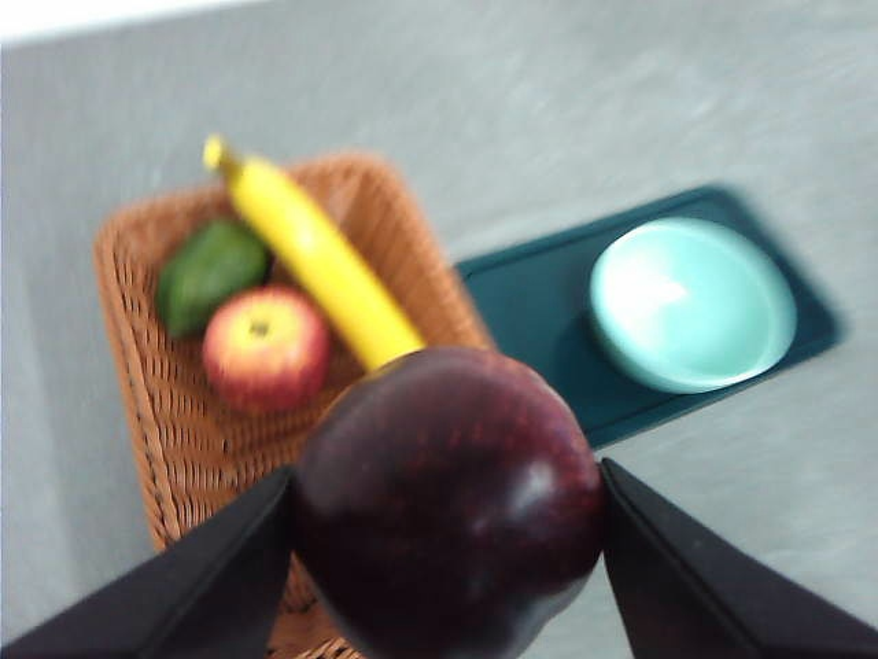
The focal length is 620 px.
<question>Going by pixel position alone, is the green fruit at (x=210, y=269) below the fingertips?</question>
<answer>No.</answer>
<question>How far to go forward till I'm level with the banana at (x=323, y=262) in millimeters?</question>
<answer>In the pointing direction, the distance still to close between the jaws and the banana at (x=323, y=262) is 268 mm.</answer>
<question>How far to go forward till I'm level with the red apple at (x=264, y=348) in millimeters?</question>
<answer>In the pointing direction, the distance still to close between the jaws and the red apple at (x=264, y=348) is 204 mm.</answer>
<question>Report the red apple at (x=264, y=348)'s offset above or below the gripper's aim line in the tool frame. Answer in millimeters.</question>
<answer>The up/down offset of the red apple at (x=264, y=348) from the tool axis, in the end effector's frame, is 55 mm down.</answer>
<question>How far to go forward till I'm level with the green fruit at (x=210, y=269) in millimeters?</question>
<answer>In the pointing direction, the distance still to close between the jaws and the green fruit at (x=210, y=269) is 253 mm.</answer>
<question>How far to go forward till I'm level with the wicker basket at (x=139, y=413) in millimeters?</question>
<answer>In the pointing direction, the distance still to close between the jaws and the wicker basket at (x=139, y=413) is 188 mm.</answer>
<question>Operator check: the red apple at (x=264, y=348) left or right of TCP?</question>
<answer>The red apple at (x=264, y=348) is positioned to the gripper's left.</answer>
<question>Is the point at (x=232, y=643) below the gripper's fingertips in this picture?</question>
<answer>Yes.</answer>
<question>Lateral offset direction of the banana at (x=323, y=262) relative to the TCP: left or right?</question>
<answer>Relative to the gripper, the banana at (x=323, y=262) is on the left.</answer>
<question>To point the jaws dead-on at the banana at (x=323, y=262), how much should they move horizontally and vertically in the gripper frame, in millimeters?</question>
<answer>To line the gripper up with the banana at (x=323, y=262) in its own frame, it should move 79 mm left and 24 mm down.</answer>
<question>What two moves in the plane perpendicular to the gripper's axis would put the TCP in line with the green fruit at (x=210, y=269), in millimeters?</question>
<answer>In the gripper's frame, pointing the fingers straight at the green fruit at (x=210, y=269) calls for a shift of 142 mm left and 24 mm down.</answer>
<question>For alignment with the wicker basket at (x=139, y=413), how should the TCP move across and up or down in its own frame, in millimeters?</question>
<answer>Aligning the claw with the wicker basket at (x=139, y=413) in gripper coordinates takes 164 mm left and 85 mm down.</answer>
